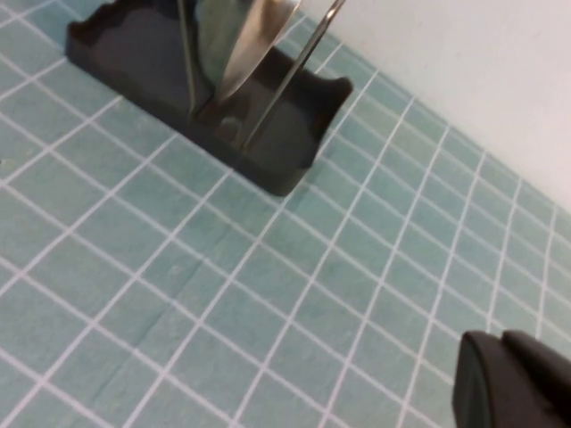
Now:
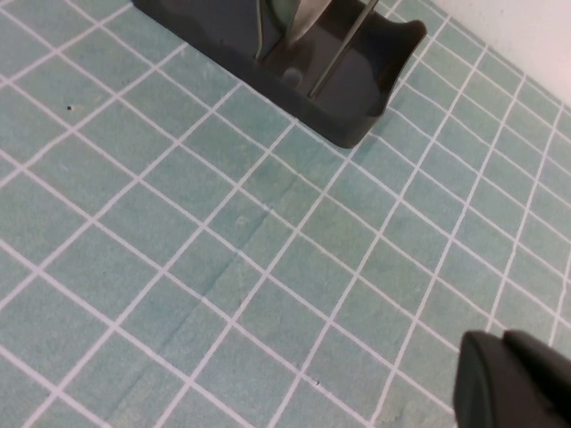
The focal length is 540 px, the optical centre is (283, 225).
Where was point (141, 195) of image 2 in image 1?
[72, 247]
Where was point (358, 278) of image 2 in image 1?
[291, 324]
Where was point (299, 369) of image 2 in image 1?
[232, 418]
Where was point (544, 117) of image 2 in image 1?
[467, 164]
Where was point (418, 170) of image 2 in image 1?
[349, 217]
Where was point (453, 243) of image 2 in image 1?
[383, 287]
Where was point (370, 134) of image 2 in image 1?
[303, 182]
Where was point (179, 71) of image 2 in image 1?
[113, 124]
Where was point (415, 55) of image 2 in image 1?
[344, 108]
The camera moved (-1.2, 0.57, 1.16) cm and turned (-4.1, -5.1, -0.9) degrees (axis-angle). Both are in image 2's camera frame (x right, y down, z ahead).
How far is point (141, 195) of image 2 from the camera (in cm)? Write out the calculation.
Same point in image 1: (72, 247)
Lens distortion: small
Without the rotation = (72, 247) rotated by (4.1, 5.1, 0.9) degrees = (126, 205)
Shift in x = 126 − 141 = -15 px
Pixels from centre = 126 − 283 = -157 px
Depth = (focal length × move right − pixels from centre × move ahead) ÷ shift = (540 × (-1.2) − (-157) × 1.16) ÷ (-15) = (-648 − (-182.12)) ÷ (-15) = -465.88 ÷ (-15) = 31.1 cm
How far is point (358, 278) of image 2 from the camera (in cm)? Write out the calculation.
Same point in image 1: (291, 324)
Lens distortion: small
Without the rotation = (291, 324) rotated by (4.1, 5.1, 0.9) degrees = (338, 285)
Shift in x = 338 − 358 = -20 px
Pixels from centre = 338 − 283 = 55 px
Depth = (focal length × move right − pixels from centre × move ahead) ÷ shift = (540 × (-1.2) − 55 × 1.16) ÷ (-20) = (-648 − 63.8) ÷ (-20) = -711.8 ÷ (-20) = 35.6 cm
